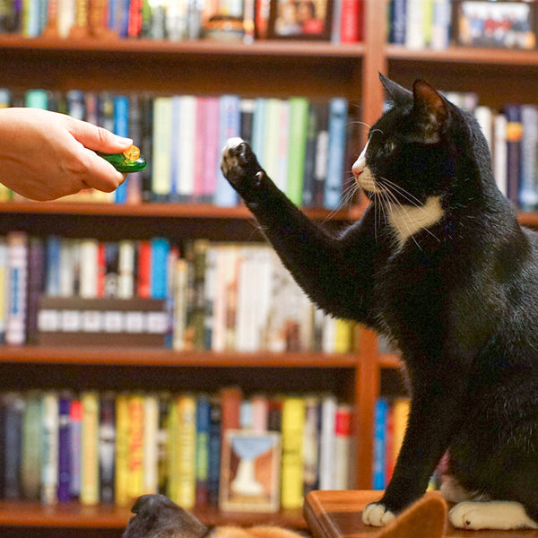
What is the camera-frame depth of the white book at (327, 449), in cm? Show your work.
Edges: (329, 396), (325, 490)
Real size across the line of sight ≈ 23.0 cm
Size in pixels = √((329 - 325)² + (490 - 396)²) = 94 px
Focal length ≈ 680 px
Depth = focal length · real size / size in pixels = 680 · 23.0 / 94 = 166.4 cm
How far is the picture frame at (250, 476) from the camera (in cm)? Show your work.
Edges: (249, 430), (249, 512)
Real size across the line of sight ≈ 19.8 cm
Size in pixels = 512 - 430 = 82 px
Depth = focal length · real size / size in pixels = 680 · 19.8 / 82 = 164.2 cm
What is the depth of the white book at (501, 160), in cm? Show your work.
Edges: (501, 114), (501, 192)
Real size across the line of sight ≈ 18.9 cm
Size in pixels = 192 - 114 = 78 px
Depth = focal length · real size / size in pixels = 680 · 18.9 / 78 = 164.8 cm
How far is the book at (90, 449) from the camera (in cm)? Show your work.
Edges: (90, 392), (89, 506)
Real size across the line of sight ≈ 27.7 cm
Size in pixels = √((90 - 89)² + (506 - 392)²) = 114 px
Depth = focal length · real size / size in pixels = 680 · 27.7 / 114 = 165.2 cm
